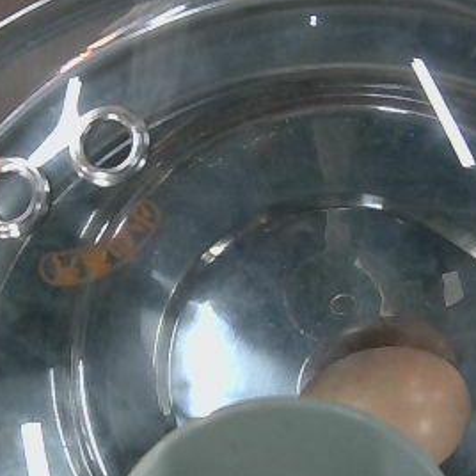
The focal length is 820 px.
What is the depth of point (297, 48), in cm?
20.3
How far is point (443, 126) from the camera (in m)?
0.211
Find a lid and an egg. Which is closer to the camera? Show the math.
Lid: at (208, 174), depth ≈ 22.6 cm
Egg: at (411, 388), depth ≈ 25.5 cm
Comparison: 22.6 < 25.5
Answer: lid
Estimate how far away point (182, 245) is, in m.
0.237
